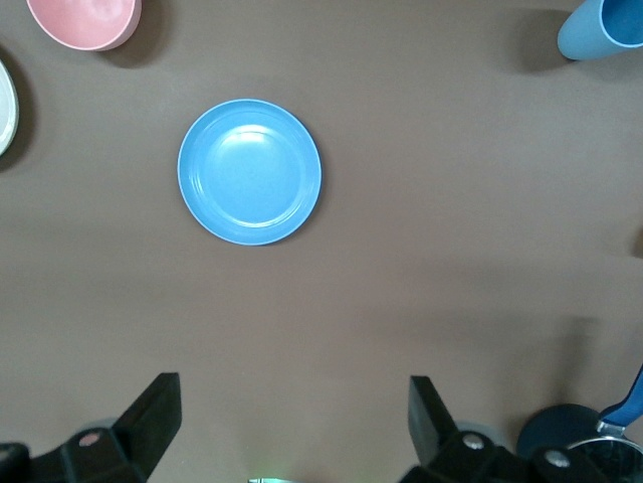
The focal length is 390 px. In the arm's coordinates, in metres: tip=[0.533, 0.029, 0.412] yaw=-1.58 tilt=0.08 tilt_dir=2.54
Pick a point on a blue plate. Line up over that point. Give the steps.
Blue plate: at (248, 158)
Where the gripper would land: (326, 232)
Error right in the picture ~ -0.108 m
Error up in the picture ~ 0.107 m
Picture right, in the arm's axes = (cos(yaw), sin(yaw)) = (cos(-1.58), sin(-1.58)) = (-0.009, -1.000)
Picture up, in the arm's axes = (-sin(yaw), cos(yaw)) = (1.000, -0.009)
Move = error right * picture right + error up * picture up = -0.108 * (-0.009, -1.000) + 0.107 * (1.000, -0.009) = (0.108, 0.107) m
Target = tip + move = (0.533, 0.029) + (0.108, 0.107) = (0.641, 0.136) m
Length of the move = sqrt(0.108**2 + 0.107**2) = 0.152 m
Lined up before the move (within 0.02 m)? 0.152 >= 0.02, so no
